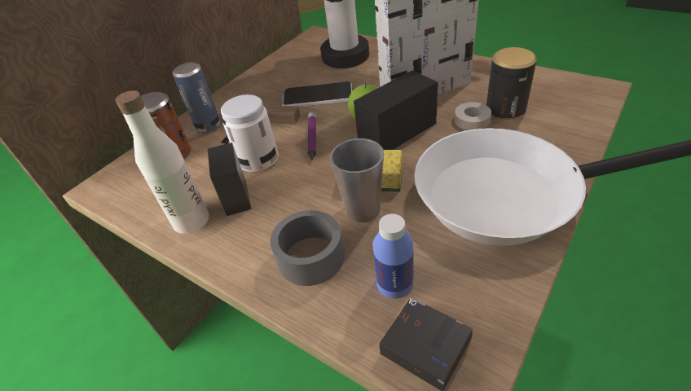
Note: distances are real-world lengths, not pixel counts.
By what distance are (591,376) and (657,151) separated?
708 millimetres

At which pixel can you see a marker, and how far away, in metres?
(311, 135), 0.824 metres

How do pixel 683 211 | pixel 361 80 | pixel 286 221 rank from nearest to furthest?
pixel 286 221 → pixel 361 80 → pixel 683 211

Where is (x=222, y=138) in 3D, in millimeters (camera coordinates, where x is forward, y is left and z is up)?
(876, 247, 113)

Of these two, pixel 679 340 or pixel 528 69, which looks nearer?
pixel 528 69

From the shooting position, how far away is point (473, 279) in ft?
1.895

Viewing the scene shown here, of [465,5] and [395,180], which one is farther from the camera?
[465,5]

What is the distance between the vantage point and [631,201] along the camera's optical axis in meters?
1.474

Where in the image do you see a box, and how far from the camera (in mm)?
[228,178], 666 mm

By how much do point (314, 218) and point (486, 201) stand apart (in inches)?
10.45

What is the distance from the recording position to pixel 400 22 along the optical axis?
76.9 cm

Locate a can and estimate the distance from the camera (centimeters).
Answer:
(510, 82), 76.5 centimeters

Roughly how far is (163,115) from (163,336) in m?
0.712

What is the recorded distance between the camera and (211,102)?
0.865m

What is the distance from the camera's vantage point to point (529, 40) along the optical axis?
236.1 centimetres

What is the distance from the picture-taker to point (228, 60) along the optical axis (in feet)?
3.558

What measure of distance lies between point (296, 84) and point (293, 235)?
47.7 centimetres

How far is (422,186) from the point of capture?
2.202ft

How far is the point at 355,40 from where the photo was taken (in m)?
1.021

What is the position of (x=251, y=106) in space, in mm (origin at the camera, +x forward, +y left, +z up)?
(724, 155, 147)
